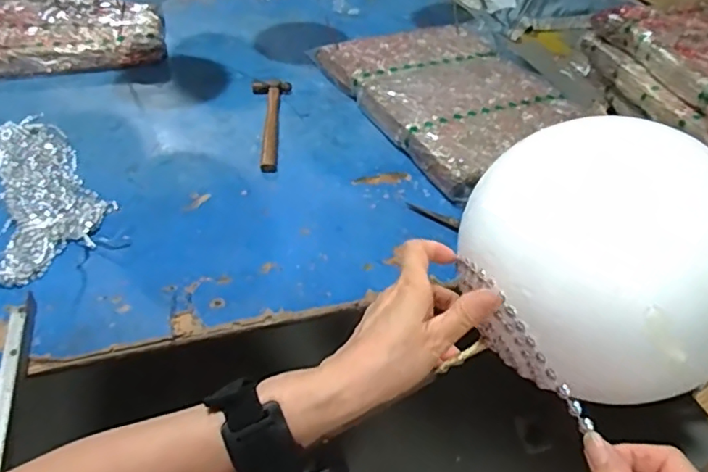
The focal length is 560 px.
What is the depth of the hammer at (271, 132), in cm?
101.8
